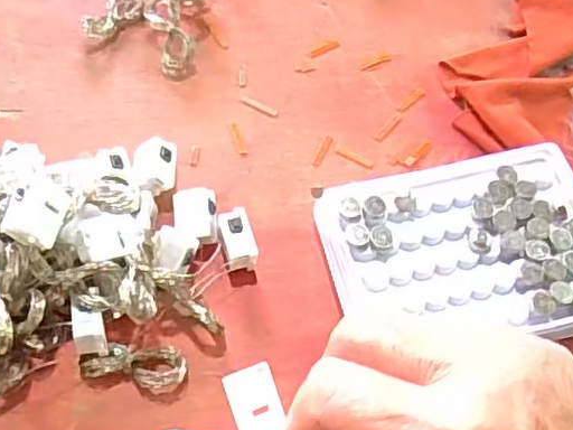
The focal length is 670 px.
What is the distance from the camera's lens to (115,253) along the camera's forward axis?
292mm

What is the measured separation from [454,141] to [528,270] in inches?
3.86

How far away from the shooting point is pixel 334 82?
0.397 meters

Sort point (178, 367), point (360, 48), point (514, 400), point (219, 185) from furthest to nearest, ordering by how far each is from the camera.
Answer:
point (360, 48) > point (219, 185) > point (178, 367) > point (514, 400)

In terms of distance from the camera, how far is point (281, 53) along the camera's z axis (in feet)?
1.329

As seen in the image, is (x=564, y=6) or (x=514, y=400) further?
(x=564, y=6)

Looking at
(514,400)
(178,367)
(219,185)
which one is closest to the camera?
(514,400)

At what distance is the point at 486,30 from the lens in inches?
16.78

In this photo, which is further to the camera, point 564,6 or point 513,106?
point 564,6

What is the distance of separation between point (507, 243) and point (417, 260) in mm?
45

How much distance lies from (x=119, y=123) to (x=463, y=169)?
0.613 feet

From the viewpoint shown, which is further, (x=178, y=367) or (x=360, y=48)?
(x=360, y=48)

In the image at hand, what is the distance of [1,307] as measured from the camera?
274mm

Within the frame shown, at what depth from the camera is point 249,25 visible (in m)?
0.415

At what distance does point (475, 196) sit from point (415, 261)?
0.048 m

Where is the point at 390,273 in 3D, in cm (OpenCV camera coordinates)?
(4.8, 2.7, 30.9)

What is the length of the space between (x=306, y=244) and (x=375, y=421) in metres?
0.155

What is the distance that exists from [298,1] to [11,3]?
177mm

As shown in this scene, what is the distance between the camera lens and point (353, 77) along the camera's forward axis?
1.312ft

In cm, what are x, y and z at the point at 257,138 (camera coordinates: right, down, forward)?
(-1.6, -4.2, 37.2)

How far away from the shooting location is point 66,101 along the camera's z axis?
377mm

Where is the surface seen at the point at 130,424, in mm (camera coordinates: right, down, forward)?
(-69, 93, 291)

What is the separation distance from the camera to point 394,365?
20.6cm
